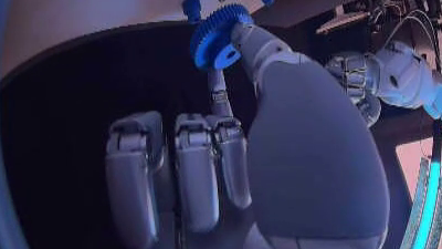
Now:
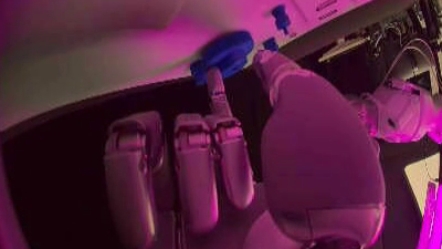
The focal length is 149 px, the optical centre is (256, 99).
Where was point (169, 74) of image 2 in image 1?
[157, 17]
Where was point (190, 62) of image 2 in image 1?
[179, 2]
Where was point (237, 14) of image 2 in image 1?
out of view
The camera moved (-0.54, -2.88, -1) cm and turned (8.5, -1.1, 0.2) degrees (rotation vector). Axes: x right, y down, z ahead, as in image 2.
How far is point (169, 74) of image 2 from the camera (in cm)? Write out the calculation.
Same point in image 1: (157, 17)
Lens distortion: too large to triangulate
Depth ≈ 15.9 cm
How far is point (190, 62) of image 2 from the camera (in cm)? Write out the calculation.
Same point in image 1: (179, 2)
Lens distortion: too large to triangulate
Depth ≈ 15.9 cm
